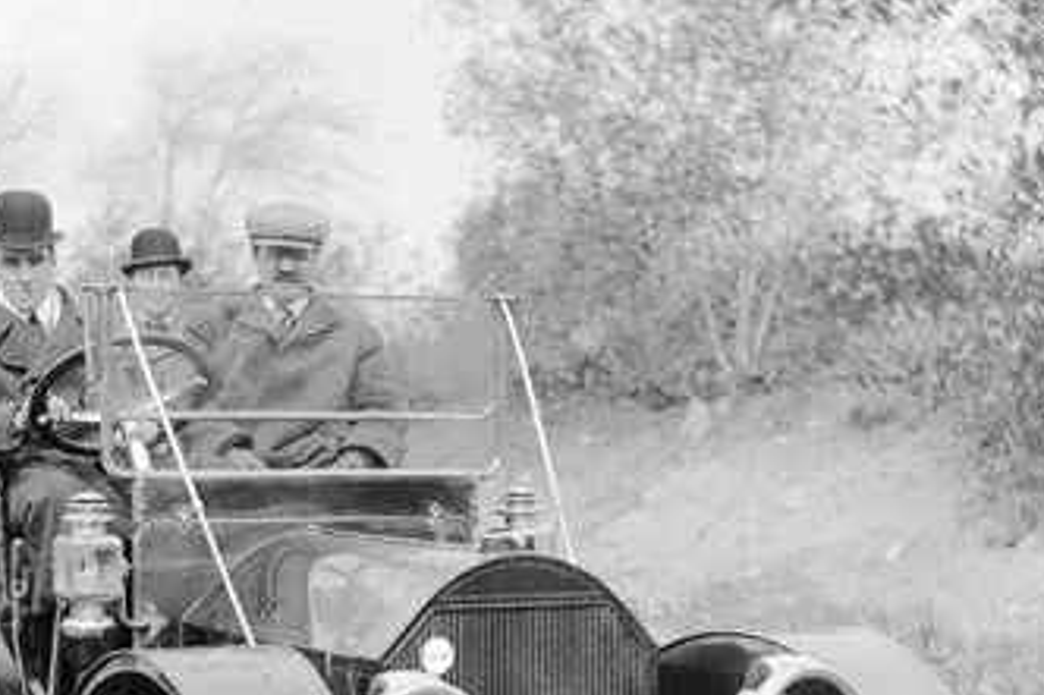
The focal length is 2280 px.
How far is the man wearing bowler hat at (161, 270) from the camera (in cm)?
758.6
